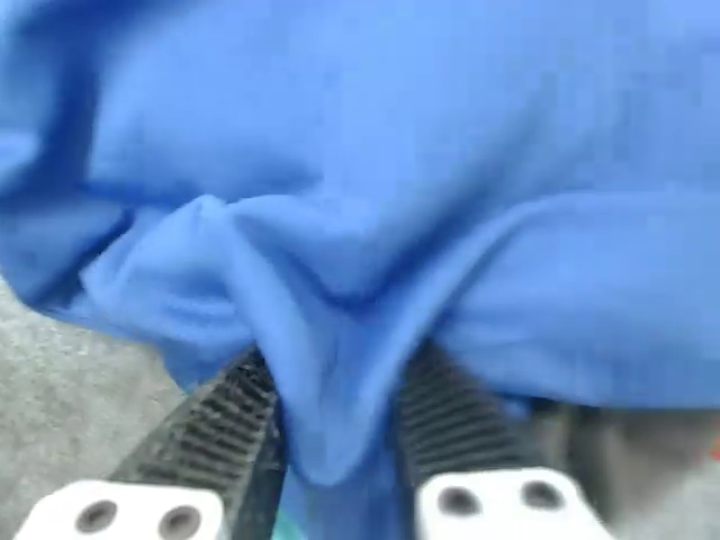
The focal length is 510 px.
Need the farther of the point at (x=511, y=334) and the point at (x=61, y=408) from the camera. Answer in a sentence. Out of the point at (x=511, y=334) and the point at (x=61, y=408), the one further from the camera is the point at (x=61, y=408).
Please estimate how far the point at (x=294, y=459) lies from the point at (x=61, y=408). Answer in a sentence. The real-world distance between the point at (x=294, y=459) and the point at (x=61, y=408) is approximately 11.7 centimeters.
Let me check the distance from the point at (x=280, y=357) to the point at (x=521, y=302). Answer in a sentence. The segment joining the point at (x=280, y=357) and the point at (x=521, y=302) has a length of 5.9 centimeters.
